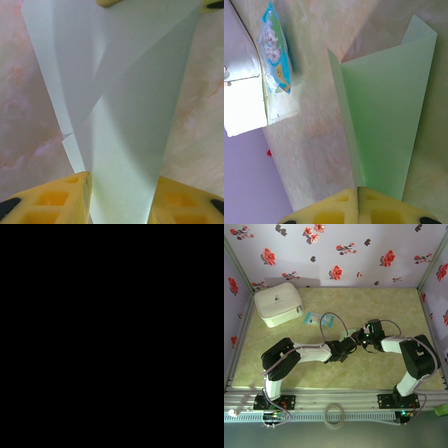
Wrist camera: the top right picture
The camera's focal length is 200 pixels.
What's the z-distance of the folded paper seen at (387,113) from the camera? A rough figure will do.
About 11 centimeters.
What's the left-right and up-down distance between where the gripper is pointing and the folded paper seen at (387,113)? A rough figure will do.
2 centimeters to the right, 3 centimeters up.
